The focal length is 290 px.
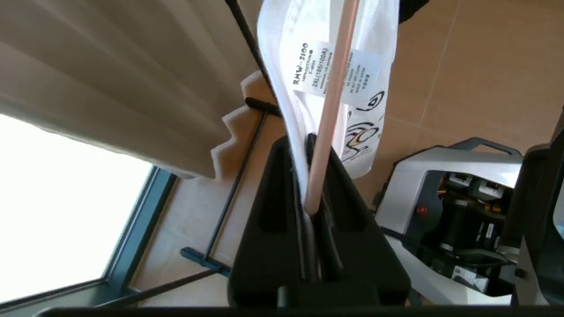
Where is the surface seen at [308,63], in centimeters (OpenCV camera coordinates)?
(1.4, -4.1, 12.9)

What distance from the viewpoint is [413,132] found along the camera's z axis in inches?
47.08

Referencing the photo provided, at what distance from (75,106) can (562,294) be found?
84.0 cm

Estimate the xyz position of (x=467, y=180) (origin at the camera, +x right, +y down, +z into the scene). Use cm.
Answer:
(64.7, 8.1, 97.2)

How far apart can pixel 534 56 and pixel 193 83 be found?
53.07 inches

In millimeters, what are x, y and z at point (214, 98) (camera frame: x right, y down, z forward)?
(-247, -233, 1159)

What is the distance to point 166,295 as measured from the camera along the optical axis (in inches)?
49.01

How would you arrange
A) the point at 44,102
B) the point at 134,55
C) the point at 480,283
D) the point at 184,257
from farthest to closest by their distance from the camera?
the point at 184,257
the point at 480,283
the point at 134,55
the point at 44,102

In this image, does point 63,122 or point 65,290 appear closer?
point 63,122

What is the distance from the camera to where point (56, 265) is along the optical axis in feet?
3.305

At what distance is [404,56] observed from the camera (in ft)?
4.169

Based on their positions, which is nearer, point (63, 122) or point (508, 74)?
point (63, 122)

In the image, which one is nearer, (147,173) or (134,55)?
(134,55)

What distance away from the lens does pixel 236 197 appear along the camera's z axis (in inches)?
50.24

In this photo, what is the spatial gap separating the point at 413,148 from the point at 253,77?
777 mm

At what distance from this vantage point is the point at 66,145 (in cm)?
91.7

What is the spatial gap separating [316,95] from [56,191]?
3.561 feet

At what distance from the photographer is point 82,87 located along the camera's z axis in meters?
0.639

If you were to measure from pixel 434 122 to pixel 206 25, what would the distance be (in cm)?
95.3

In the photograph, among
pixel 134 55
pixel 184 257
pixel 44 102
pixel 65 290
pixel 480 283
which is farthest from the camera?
pixel 184 257

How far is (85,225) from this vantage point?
108.4 centimetres

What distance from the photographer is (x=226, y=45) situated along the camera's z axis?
43.19 inches

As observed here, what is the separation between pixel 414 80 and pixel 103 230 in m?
1.446
